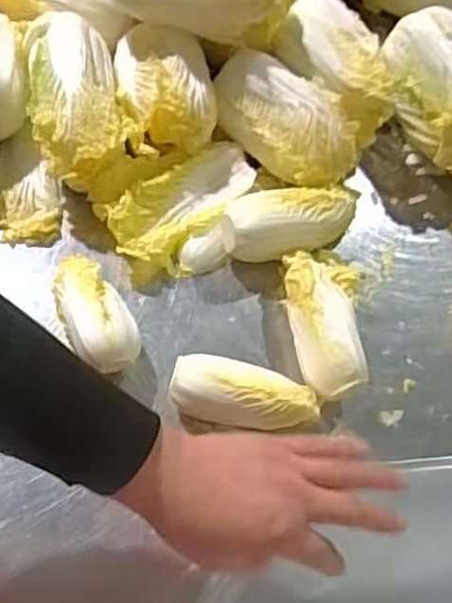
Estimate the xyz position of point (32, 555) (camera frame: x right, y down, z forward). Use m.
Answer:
(-0.136, 0.179, 0.449)

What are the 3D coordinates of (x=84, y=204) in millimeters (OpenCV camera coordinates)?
(-121, -79, 592)

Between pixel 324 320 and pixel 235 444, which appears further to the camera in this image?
pixel 324 320

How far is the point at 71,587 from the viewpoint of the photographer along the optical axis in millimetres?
441

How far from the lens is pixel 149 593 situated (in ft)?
1.447

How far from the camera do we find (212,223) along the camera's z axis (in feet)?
1.931

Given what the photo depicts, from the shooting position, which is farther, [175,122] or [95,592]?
[175,122]

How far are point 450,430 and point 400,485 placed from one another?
0.138 meters

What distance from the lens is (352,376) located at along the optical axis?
19.81 inches

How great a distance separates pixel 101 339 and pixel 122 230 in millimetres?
107

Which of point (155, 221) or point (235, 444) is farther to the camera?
point (155, 221)

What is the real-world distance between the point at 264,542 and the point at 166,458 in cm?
7.2

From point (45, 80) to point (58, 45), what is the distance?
28mm

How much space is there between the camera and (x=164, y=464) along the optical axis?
0.374 m

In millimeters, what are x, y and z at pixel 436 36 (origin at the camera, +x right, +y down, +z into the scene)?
(165, -207, 642)

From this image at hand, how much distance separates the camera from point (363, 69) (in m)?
0.613

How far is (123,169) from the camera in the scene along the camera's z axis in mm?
579

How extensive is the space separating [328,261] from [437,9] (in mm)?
230

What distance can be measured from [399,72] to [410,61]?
11 millimetres

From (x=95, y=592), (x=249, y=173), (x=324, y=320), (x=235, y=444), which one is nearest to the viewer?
(x=235, y=444)

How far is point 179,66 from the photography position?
0.584m

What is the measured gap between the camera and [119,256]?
22.41 inches

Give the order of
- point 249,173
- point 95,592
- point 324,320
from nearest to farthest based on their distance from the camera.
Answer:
point 95,592
point 324,320
point 249,173
